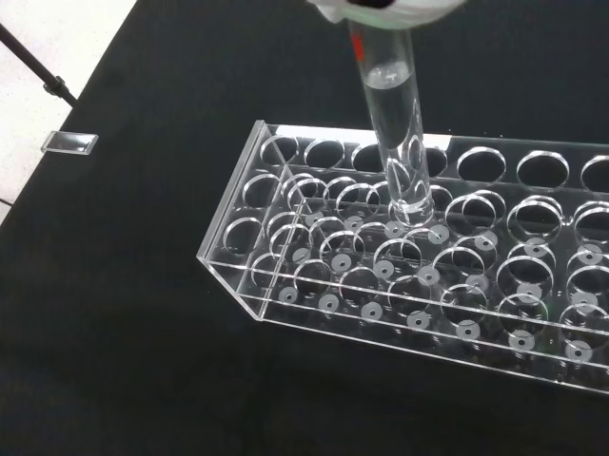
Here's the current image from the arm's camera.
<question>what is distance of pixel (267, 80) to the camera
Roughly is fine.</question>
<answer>It's about 41 centimeters away.</answer>
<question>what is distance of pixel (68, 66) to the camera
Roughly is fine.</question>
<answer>It's about 188 centimeters away.</answer>
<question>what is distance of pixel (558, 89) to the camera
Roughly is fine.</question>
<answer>It's about 34 centimeters away.</answer>
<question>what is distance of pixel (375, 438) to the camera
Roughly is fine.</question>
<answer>It's about 27 centimeters away.</answer>
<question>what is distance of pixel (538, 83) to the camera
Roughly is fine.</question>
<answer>It's about 34 centimeters away.</answer>
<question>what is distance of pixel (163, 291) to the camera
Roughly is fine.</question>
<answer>It's about 34 centimeters away.</answer>
